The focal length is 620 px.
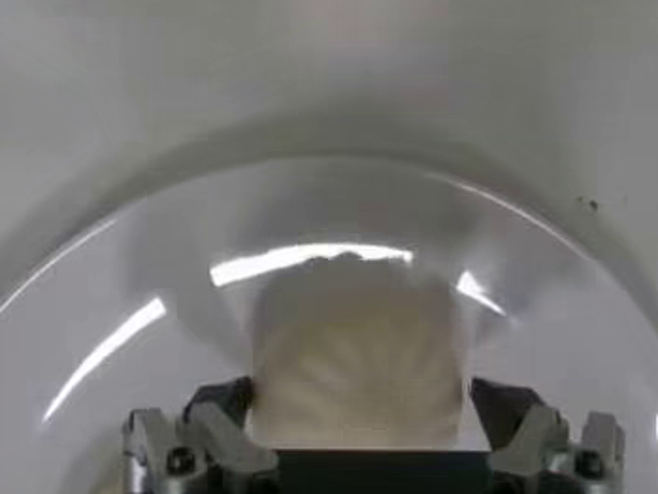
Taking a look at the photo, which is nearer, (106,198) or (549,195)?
(106,198)

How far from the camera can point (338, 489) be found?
147 millimetres

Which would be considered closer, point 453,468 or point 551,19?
point 453,468

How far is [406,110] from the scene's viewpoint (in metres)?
0.25

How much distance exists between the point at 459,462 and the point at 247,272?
108 mm

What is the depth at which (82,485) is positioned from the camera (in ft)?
0.77

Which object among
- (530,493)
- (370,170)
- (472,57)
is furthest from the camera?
(472,57)

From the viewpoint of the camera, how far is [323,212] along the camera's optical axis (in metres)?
0.23

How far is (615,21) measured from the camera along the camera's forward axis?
0.867 feet

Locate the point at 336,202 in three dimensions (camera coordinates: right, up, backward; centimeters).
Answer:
(0.3, 1.6, -22.7)

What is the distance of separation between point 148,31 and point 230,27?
32mm

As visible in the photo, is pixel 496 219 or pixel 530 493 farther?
pixel 496 219

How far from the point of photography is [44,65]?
23.5 centimetres

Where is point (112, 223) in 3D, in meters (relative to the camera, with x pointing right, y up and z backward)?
(-0.075, 0.008, -0.214)

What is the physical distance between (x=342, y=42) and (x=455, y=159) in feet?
0.22

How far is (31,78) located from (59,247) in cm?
6.5

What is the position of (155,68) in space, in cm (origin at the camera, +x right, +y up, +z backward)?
(-6.7, 6.9, -24.0)

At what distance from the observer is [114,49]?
238mm

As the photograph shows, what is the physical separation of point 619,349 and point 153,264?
0.18m

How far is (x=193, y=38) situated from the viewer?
242mm

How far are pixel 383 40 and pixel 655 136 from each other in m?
0.13

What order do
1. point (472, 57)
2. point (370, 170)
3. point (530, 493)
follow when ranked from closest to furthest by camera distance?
1. point (530, 493)
2. point (370, 170)
3. point (472, 57)

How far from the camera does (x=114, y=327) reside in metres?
0.23
